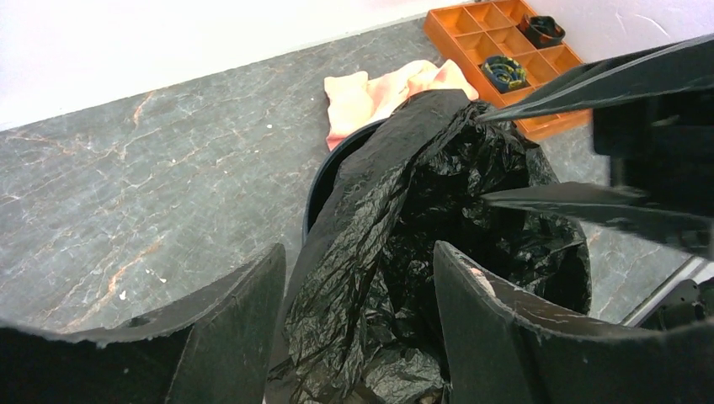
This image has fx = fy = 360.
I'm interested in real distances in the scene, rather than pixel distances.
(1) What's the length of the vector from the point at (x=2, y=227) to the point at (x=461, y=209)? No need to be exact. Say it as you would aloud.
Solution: Five hundred seventy-one millimetres
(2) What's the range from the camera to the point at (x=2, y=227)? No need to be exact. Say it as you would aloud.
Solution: Four hundred sixty-three millimetres
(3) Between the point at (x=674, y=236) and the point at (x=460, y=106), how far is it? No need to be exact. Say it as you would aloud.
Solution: One hundred fifty millimetres
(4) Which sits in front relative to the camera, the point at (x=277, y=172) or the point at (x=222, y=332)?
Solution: The point at (x=222, y=332)
